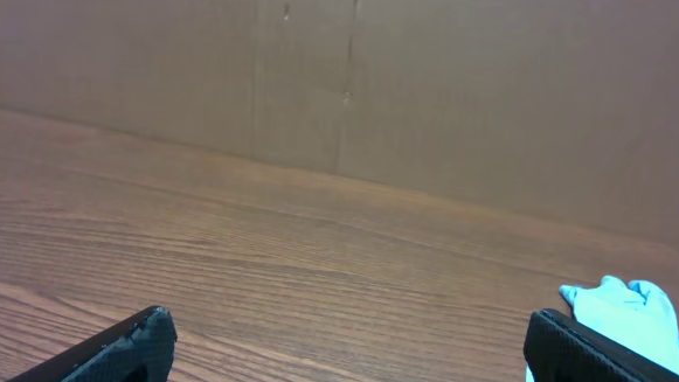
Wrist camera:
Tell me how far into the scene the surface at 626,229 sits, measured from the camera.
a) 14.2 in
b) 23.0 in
b) 23.0 in
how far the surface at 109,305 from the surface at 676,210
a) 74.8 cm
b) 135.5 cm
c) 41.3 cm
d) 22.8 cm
a) 74.8 cm
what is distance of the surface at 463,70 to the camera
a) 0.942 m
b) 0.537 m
b) 0.537 m
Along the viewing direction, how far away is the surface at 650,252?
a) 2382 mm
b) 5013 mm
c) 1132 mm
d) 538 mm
d) 538 mm
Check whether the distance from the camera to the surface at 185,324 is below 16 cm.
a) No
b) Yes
a) No
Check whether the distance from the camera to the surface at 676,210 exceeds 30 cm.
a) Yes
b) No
a) Yes
